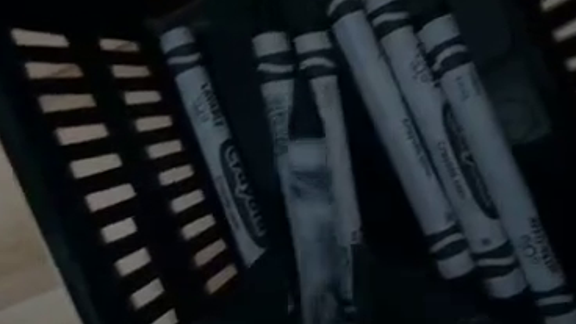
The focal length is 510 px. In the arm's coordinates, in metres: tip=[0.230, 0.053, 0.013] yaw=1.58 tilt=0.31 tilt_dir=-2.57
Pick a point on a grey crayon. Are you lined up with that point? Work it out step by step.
Grey crayon: pixel (318, 302)
Where the gripper would land: (328, 261)
Error right in the picture ≈ -0.002 m
Error up in the picture ≈ -0.010 m
Picture right, in the arm's axes = (cos(yaw), sin(yaw)) = (cos(1.58), sin(1.58)) = (-0.009, 1.000)
Picture up, in the arm's axes = (-sin(yaw), cos(yaw)) = (-1.000, -0.009)
Move = error right × picture right + error up × picture up = -0.002 × (-0.009, 1.000) + (-0.010) × (-1.000, -0.009) = (0.010, -0.002) m
Goal = tip + move = (0.230, 0.053) + (0.010, -0.002) = (0.240, 0.051) m
Distance to move = √(0.010² + (-0.002)²) = 0.010 m
Lined up (within 0.02 m)? 0.010 < 0.02, so yes
